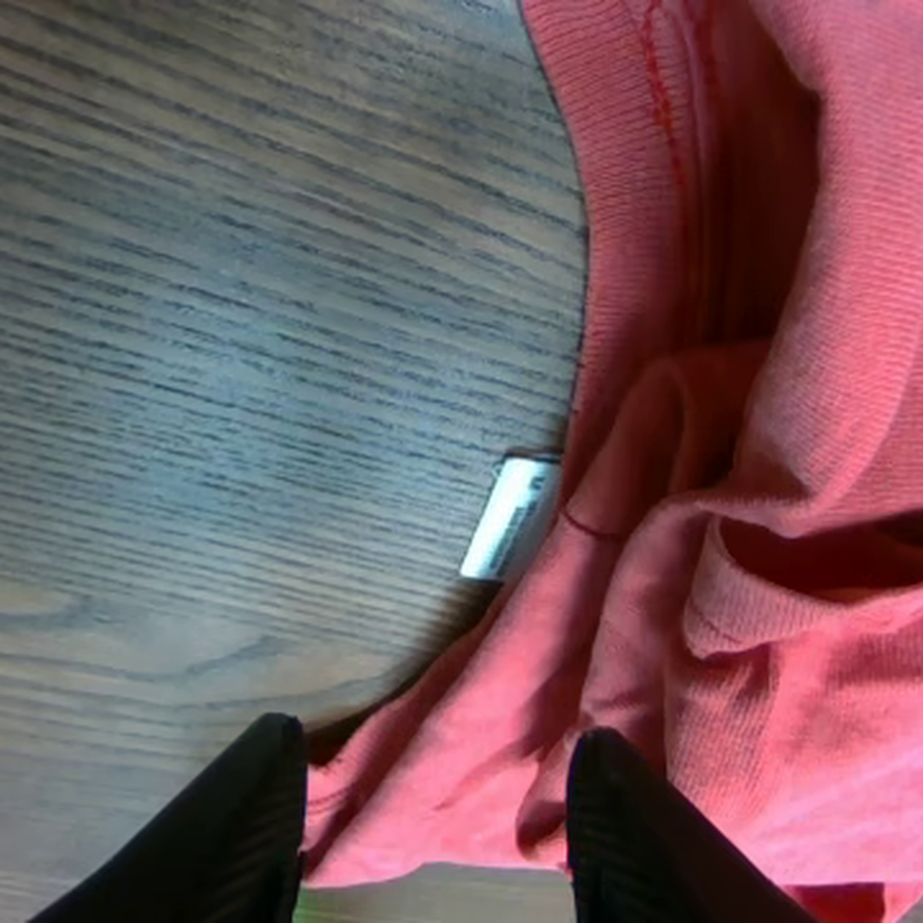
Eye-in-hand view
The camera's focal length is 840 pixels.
forward end effector travel left to the white label located at (519, 511): 2.7 inches.
TCP lateral offset to the white label located at (519, 511): Right 0.6 inches.
